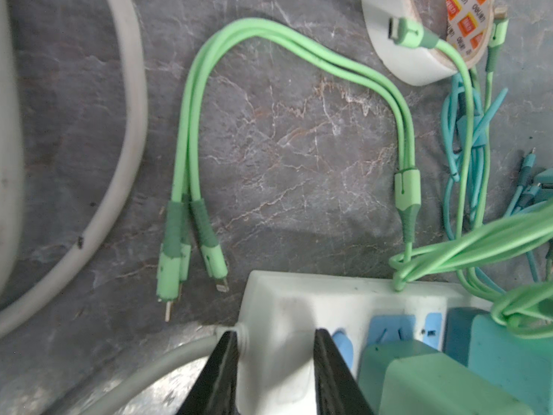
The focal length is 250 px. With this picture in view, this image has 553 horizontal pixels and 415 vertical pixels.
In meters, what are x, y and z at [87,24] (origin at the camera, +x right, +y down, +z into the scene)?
(-0.064, -0.058, 0.082)

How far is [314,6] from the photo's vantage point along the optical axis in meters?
0.123

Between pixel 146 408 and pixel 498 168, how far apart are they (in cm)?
29.2

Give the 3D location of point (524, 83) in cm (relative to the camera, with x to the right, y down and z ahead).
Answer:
(22.9, -10.7, 23.4)

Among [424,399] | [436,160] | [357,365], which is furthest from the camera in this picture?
[436,160]

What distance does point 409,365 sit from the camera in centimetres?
9.6

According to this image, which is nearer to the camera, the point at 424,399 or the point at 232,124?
the point at 424,399

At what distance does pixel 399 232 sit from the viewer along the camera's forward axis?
0.534ft

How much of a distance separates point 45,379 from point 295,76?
14.8 cm

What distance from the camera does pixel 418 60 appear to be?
5.38 inches

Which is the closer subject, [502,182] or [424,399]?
[424,399]

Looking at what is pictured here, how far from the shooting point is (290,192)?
12.3 centimetres

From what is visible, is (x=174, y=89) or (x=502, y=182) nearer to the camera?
(x=174, y=89)

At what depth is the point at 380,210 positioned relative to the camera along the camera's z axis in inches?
6.05

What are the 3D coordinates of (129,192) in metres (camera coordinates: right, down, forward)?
(-0.052, -0.005, 0.087)

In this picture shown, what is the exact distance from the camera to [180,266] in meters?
0.090

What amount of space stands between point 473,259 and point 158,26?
0.144m

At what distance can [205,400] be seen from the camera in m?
0.064

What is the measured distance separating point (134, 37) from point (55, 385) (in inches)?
4.33

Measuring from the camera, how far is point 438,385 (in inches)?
3.38

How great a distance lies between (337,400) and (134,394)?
3.15 inches

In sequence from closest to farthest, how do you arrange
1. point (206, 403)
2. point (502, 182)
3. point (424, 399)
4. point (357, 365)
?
point (206, 403)
point (424, 399)
point (357, 365)
point (502, 182)

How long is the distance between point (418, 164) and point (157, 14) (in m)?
0.164
